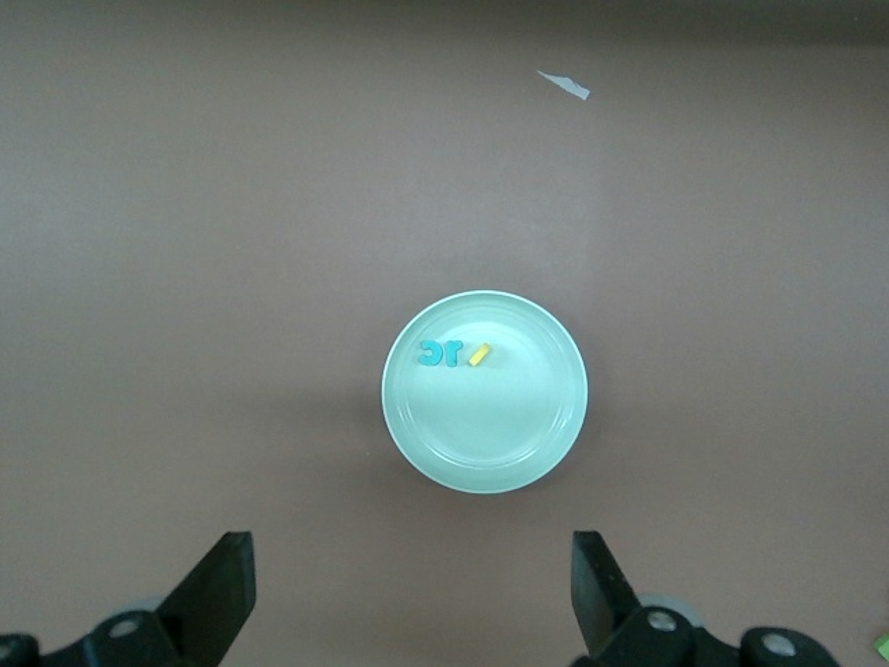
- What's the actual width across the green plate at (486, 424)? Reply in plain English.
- It's about 19.6 centimeters across.
